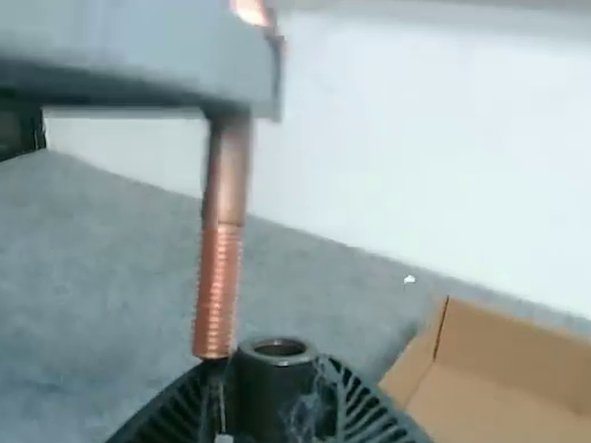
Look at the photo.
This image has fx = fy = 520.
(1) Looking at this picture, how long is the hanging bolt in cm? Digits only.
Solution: 5.5
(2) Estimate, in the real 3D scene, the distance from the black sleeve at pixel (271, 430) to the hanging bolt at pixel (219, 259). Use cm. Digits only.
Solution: 3.9
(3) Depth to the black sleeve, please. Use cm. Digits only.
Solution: 11.1
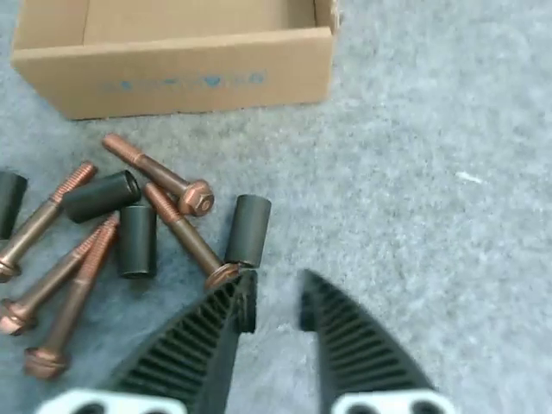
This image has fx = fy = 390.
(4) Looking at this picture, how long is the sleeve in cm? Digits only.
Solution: 3.4
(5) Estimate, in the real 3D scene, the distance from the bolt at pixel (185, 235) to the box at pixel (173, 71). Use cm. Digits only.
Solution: 8.0
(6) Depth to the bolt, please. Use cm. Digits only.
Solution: 19.4
